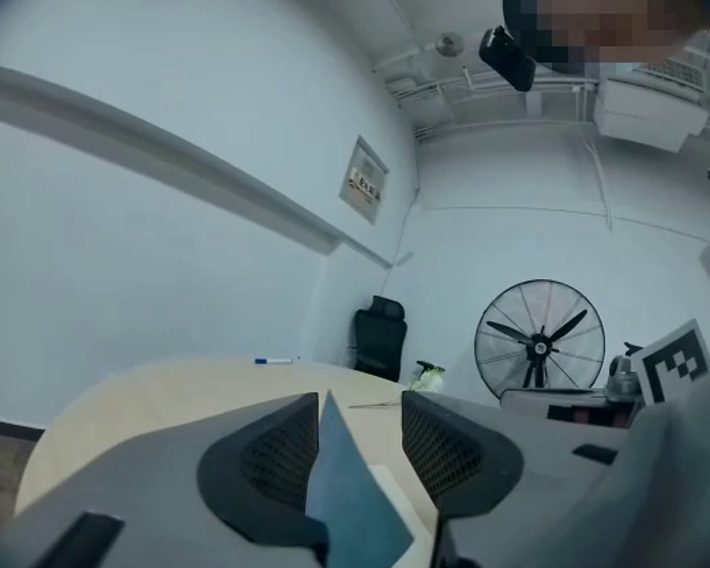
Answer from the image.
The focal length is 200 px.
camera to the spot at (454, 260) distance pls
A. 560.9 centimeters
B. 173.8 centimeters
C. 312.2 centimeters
B
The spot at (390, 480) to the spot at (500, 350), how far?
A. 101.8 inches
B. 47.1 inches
B
